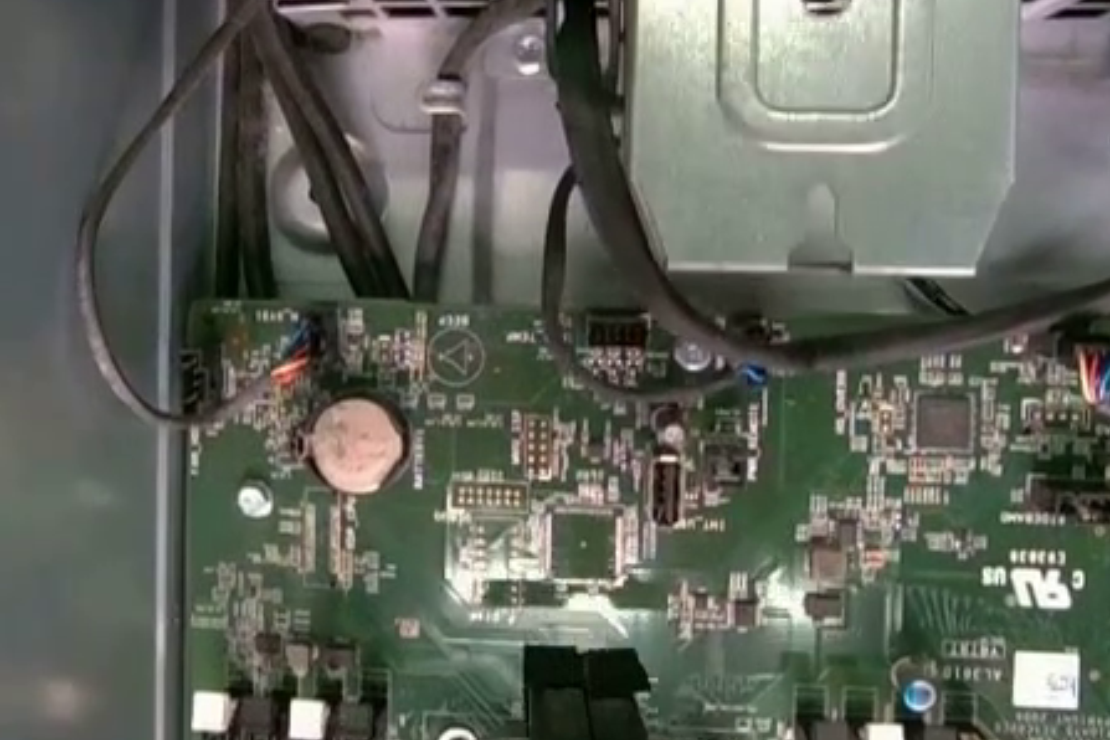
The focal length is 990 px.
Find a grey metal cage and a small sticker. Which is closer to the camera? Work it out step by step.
Grey metal cage: pixel (820, 38), depth ~ 12.4 cm
Small sticker: pixel (1044, 679), depth ~ 20.2 cm
Compare the depths: 12.4 < 20.2
Closer: grey metal cage
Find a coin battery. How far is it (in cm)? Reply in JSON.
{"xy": [356, 443], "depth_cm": 20.8}
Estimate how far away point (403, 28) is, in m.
0.22
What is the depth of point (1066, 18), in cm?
20.4
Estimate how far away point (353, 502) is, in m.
0.21
